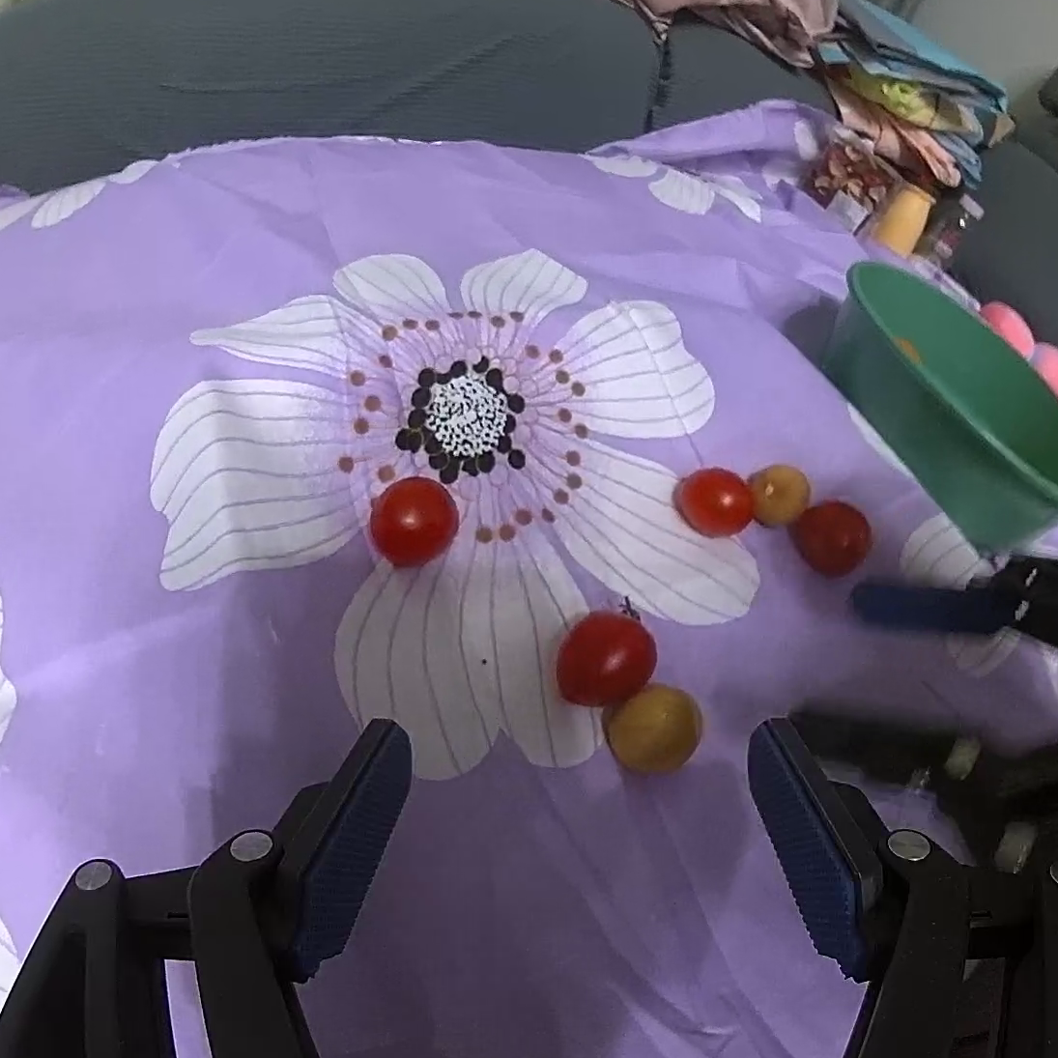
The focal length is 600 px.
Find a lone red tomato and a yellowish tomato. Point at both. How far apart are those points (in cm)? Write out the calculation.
Lone red tomato: pixel (414, 521), depth ≈ 17.3 cm
Yellowish tomato: pixel (653, 726), depth ≈ 15.8 cm
Gap in the image plane ≈ 9.0 cm
Depth gap = 17.3 - 15.8 = 1.5 cm
Distance = √(gap in the image plane² + depth gap²) = √(9.0² + 1.5²) = 9.1 cm
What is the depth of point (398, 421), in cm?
19.7
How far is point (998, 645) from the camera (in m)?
0.217
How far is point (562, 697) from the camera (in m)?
0.172
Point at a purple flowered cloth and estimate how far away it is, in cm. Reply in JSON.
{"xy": [105, 373], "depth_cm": 17.4}
